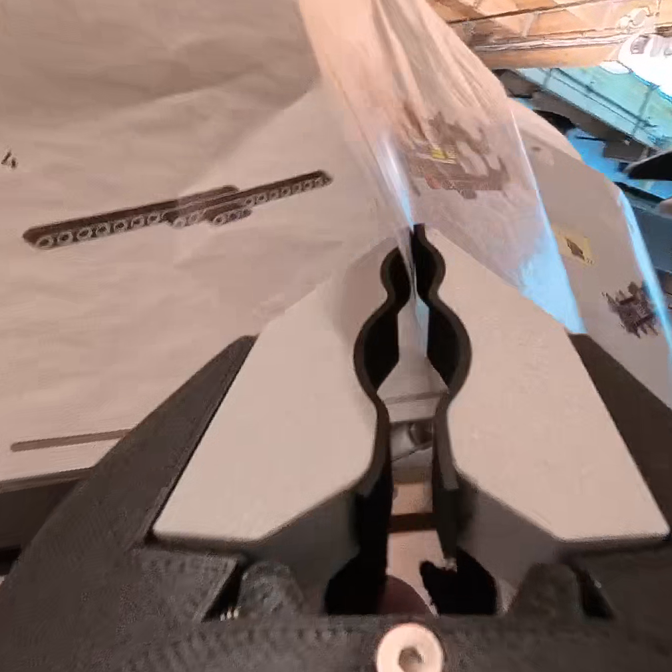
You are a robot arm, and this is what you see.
Depth estimate for point (308, 460), please. Report lengths in cm. Answer in a sentence. -> In this image, the depth of point (308, 460) is roughly 7.6 cm.
how far away is point (228, 205) from the camera in this shot
Report lengths in cm. Answer in a sentence. -> The depth of point (228, 205) is 19.0 cm.
What depth would a depth sensor at the camera report for point (382, 141)? Report lengths in cm. Answer in a sentence. -> In this image, the depth of point (382, 141) is roughly 12.7 cm.
